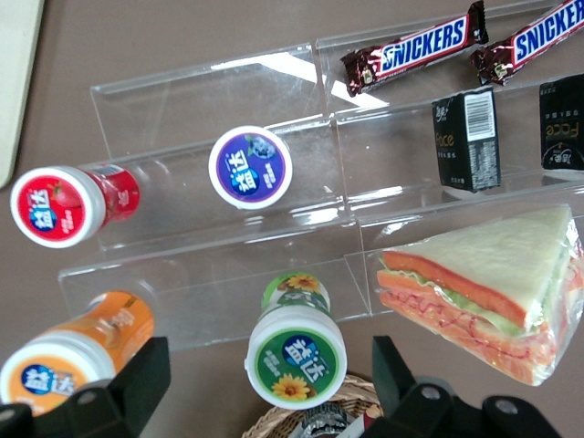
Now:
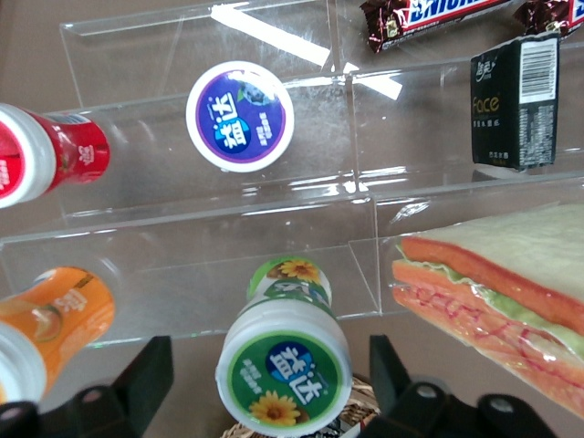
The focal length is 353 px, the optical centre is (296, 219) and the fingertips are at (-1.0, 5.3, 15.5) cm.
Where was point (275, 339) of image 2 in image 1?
[288, 334]
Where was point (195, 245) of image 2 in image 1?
[216, 267]
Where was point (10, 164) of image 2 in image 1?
[74, 213]
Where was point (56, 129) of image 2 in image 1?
[102, 181]
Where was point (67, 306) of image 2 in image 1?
[121, 321]
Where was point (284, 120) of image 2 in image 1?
[284, 168]
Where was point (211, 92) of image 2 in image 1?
[227, 150]
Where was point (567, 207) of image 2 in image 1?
[508, 221]
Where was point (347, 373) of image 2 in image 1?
[342, 357]
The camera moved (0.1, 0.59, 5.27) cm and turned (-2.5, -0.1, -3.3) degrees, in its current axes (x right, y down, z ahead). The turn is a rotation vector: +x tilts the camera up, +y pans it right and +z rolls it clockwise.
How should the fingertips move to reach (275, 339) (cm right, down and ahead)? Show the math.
In image 1: (288, 334)
Lens distortion: small
Without the rotation = (288, 334) rotated by (2.5, 0.1, 3.3) degrees = (283, 317)
Disparity in y = 317 − 339 = -22 px
Pixels from centre = 317 − 219 = 98 px
Depth = (focal length × move down − pixels from centre × move ahead) / disparity = (353 × 0.59 − 98 × 5.27) / (-22) = (208.27 − 516.46) / (-22) = -308.19 / (-22) = 14.0 cm
Right of the camera = (x − centre x) × depth / focal length = (275 − 296) × 14.0 / 353 = -0.8 cm
Down from the camera = (y − centre y) × depth / focal length = (339 − 219) × 14.0 / 353 = 4.8 cm
Offset = (right, down, depth) − fingertips = (-0.8, 4.8, 14.0) − (-1.0, 5.3, 15.5) = (0.2, -0.5, -1.5) cm
Is that point where the fingertips would close? yes
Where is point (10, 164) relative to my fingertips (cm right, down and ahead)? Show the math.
In image 1: (74, 213)
Lens distortion: small
Without the rotation = (74, 213) rotated by (2.5, 0.1, 3.3) degrees = (75, 185)
Disparity in x = 75 − 10 = 65 px
Pixels from centre = 75 − 296 = -221 px
Depth = (focal length × move right − pixels from centre × move ahead) / disparity = (353 × 0.1 − (-221) × 5.27) / 65 = (35.3 − (-1164.67)) / 65 = 1199.97 / 65 = 18.5 cm
Right of the camera ≈ -15.2 cm
Down from the camera ≈ -2.9 cm
Offset = (right, down, depth) − fingertips = (-15.2, -2.9, 18.5) − (-1.0, 5.3, 15.5) = (-14.2, -8.2, 3.0) cm
Is that point where the fingertips would close? no
